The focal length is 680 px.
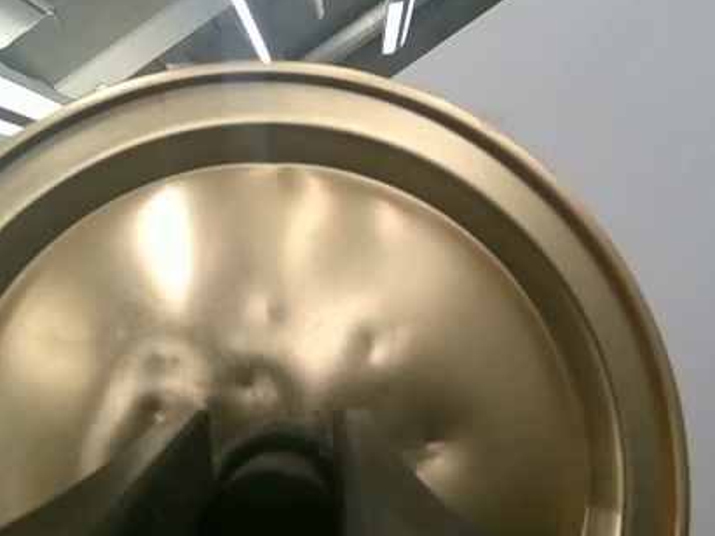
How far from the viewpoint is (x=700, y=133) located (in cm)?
39.4

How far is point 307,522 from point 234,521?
0.012 metres

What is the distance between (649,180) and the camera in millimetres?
398

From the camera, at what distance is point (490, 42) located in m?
0.383

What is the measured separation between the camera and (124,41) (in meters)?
2.852

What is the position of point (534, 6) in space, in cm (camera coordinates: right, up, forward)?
(9.9, 14.7, 38.1)

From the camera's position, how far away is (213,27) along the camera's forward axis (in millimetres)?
3187

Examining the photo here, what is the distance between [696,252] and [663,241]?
0.071 ft

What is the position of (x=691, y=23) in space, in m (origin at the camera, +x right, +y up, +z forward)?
(0.190, 0.139, 0.385)

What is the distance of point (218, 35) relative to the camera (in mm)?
3193

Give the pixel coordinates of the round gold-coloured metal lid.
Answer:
(299, 234)

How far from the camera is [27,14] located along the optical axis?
2392 millimetres

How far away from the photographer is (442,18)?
3.239 metres

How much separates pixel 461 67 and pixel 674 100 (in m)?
0.125
